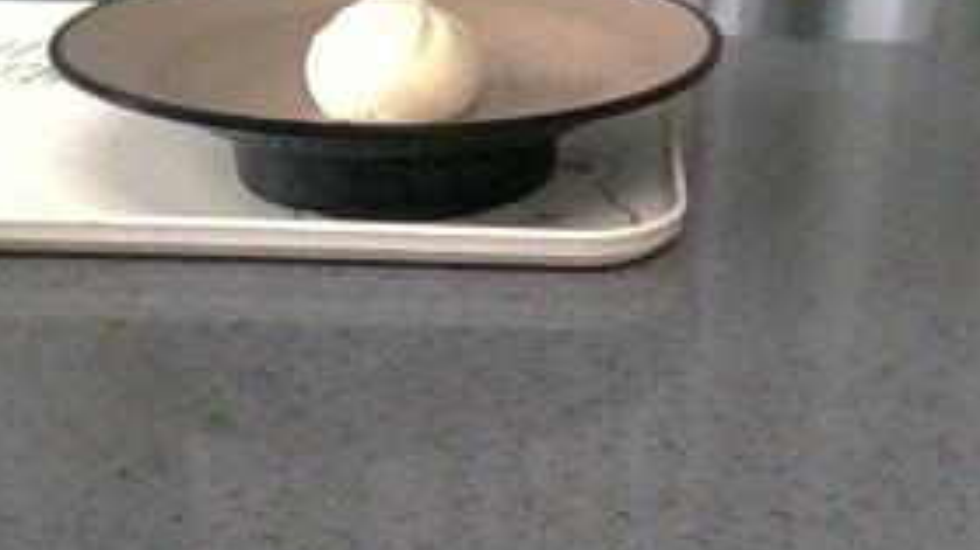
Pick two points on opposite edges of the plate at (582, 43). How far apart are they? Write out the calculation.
True size: about 18.2 cm
Edges: (85, 89), (684, 89)
Apparent size = 684 - 85 = 599 px
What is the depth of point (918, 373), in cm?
38.0
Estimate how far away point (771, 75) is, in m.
0.641
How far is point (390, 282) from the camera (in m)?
0.425
